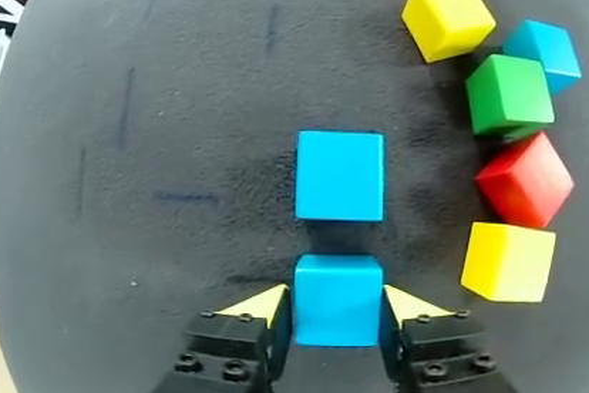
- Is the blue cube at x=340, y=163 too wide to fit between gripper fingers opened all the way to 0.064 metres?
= No.
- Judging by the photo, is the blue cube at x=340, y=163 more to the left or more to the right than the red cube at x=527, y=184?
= left
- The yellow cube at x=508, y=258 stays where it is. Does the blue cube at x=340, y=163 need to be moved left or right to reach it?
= right
